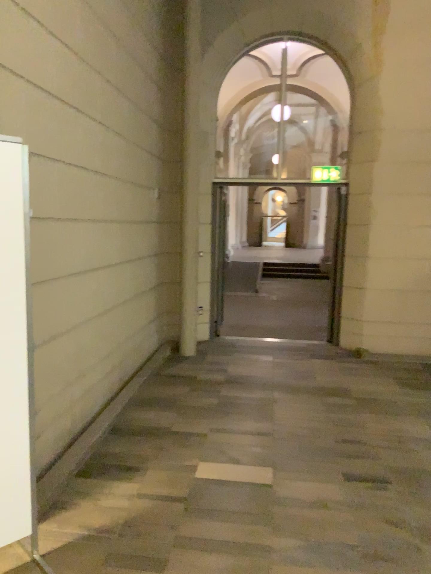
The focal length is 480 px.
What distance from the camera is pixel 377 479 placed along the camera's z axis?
9.89 ft

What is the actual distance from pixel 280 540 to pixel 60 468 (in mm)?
1390

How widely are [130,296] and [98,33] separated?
232cm

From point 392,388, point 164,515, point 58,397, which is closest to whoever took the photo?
point 164,515

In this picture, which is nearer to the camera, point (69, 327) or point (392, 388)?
point (69, 327)

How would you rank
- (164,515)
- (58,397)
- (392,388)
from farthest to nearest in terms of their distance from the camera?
(392,388) > (58,397) > (164,515)

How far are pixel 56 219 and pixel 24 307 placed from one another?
1.09m

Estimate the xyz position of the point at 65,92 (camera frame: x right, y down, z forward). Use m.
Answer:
(-0.96, -1.22, 3.06)

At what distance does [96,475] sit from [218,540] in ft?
3.11

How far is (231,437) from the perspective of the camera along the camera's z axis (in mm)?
3574

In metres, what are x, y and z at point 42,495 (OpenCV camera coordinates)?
(-0.97, 1.21, 2.68)

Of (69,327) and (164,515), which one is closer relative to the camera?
(164,515)

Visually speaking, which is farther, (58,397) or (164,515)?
(58,397)

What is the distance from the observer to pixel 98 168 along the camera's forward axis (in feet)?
12.2

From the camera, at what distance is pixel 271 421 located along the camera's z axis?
3869 millimetres

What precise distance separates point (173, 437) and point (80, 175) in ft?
6.69

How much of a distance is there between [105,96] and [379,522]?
350cm

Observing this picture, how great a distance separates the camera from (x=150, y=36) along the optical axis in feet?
16.1

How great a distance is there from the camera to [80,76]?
129 inches

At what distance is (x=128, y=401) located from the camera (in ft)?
13.6

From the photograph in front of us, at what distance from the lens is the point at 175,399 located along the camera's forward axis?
4.30 meters

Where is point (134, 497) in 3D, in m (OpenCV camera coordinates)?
(-0.46, 1.26, 2.76)

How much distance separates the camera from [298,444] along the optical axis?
348cm
